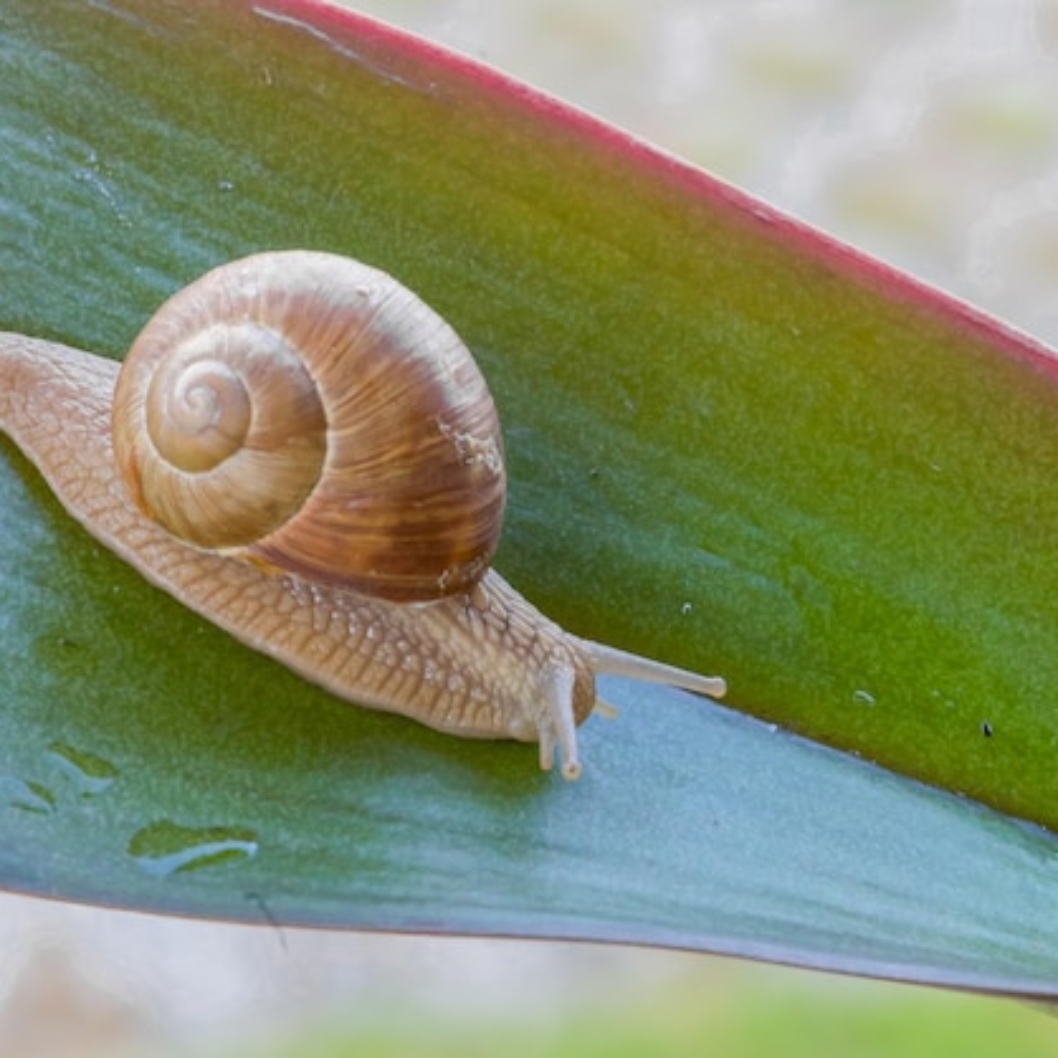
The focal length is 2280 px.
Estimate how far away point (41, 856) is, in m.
0.199
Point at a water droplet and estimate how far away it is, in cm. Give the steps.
Position in the image: (188, 846)
Endpoints: (130, 849), (256, 844)
Apparent size = √((256 − 130)² + (849 − 844)²) = 126 px
Real size ≈ 1.1 cm
Distance = focal length × real size ÷ apparent size = 2280 × 1.1 ÷ 126 = 19.9 cm
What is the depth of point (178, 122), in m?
0.230
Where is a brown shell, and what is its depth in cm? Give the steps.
Position in the image: (312, 429)
Endpoints: (135, 342), (499, 520)
Apparent size = √((499 − 135)² + (520 − 342)²) = 405 px
Real size ≈ 3.9 cm
Distance = focal length × real size ÷ apparent size = 2280 × 3.9 ÷ 405 = 22.0 cm
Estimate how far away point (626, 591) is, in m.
0.228
